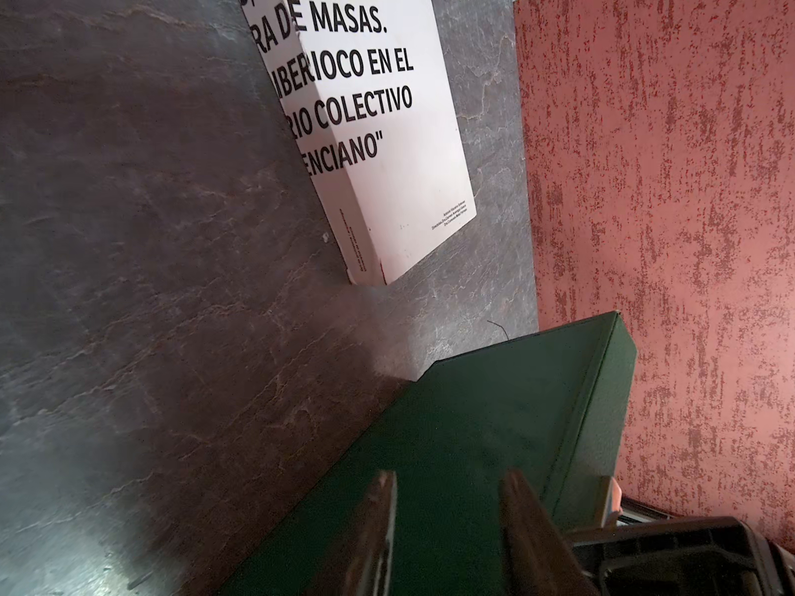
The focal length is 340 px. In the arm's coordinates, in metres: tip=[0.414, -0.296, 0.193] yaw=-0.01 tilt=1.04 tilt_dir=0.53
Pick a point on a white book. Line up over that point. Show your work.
White book: pixel (353, 60)
Spot straight below the gripper: (194, 387)
Error right in the image ≈ 0.079 m
Error up in the image ≈ 0.202 m
Image right, in the arm's axes = (cos(yaw), sin(yaw)) = (cos(-0.01), sin(-0.01)) = (1.000, -0.010)
Image up, in the arm's axes = (-sin(yaw), cos(yaw)) = (0.010, 1.000)
Move = error right × image right + error up × image up = 0.079 × (1.000, -0.010) + 0.202 × (0.010, 1.000) = (0.081, 0.201) m
New position = tip + move = (0.414, -0.296) + (0.081, 0.201) = (0.495, -0.095) m
Distance to move = √(0.081² + 0.201²) = 0.217 m
Lined up before moving (within 0.02 m)? 0.217 ≥ 0.02, so no
